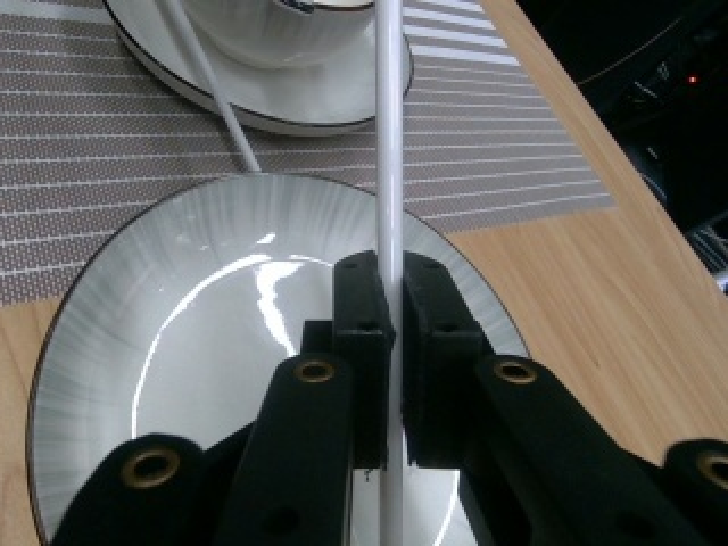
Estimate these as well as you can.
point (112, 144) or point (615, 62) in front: Point (112, 144)
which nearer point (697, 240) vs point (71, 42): Point (71, 42)
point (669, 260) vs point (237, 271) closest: Point (237, 271)
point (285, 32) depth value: 22.1 centimetres
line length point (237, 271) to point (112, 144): 8.8 centimetres
